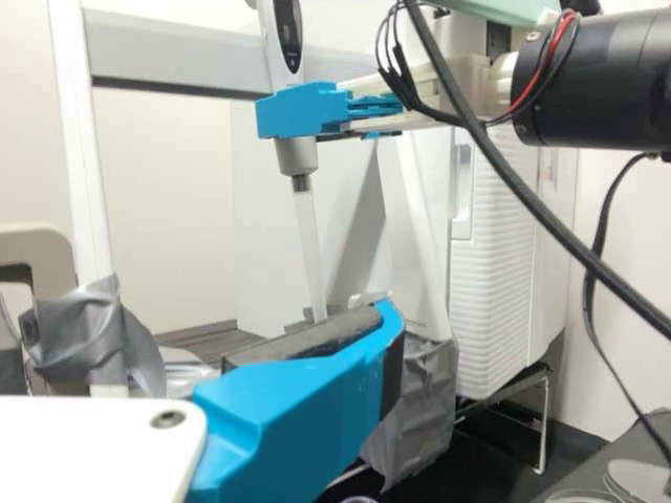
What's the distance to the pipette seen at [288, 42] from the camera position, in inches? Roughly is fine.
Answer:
14 inches
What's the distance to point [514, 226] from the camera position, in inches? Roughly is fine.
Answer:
19 inches
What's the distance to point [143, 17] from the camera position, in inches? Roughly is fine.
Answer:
13 inches
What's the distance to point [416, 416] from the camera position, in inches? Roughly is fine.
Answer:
17 inches
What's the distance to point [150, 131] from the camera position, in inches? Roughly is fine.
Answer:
35 inches
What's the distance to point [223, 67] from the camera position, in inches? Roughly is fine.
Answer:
14 inches
